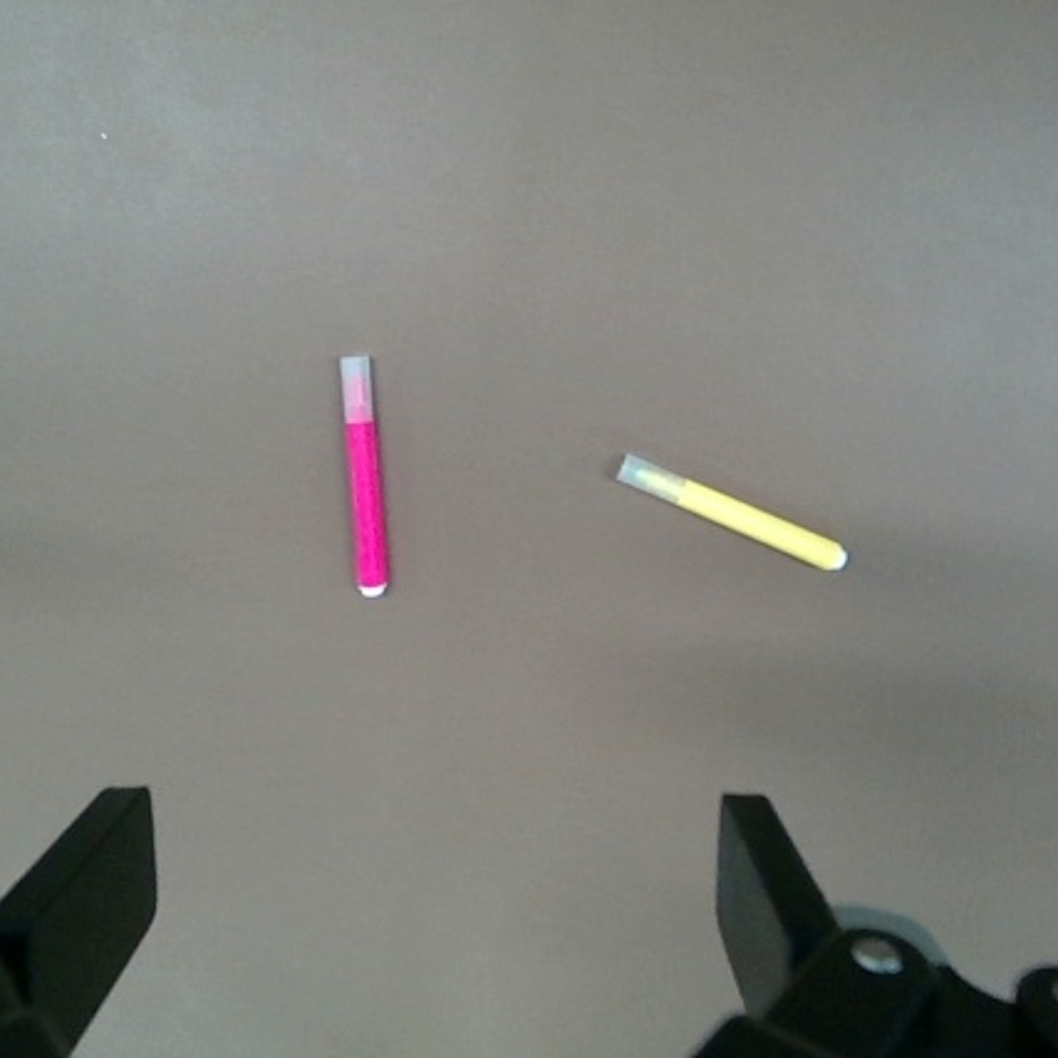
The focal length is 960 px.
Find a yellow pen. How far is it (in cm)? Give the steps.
Position in the image: (734, 514)
Edge pixels: (618, 465), (845, 563)
Span in pixels = sqrt((845 - 618)^2 + (563 - 465)^2) = 247 px
True span ≈ 13.4 cm
Distance = focal length * true span / span in pixels = 960 * 13.4 / 247 = 52.1 cm
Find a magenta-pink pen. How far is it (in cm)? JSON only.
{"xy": [370, 476], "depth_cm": 51.5}
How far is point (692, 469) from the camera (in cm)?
52.0
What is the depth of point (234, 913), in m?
0.582
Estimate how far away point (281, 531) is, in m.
0.536
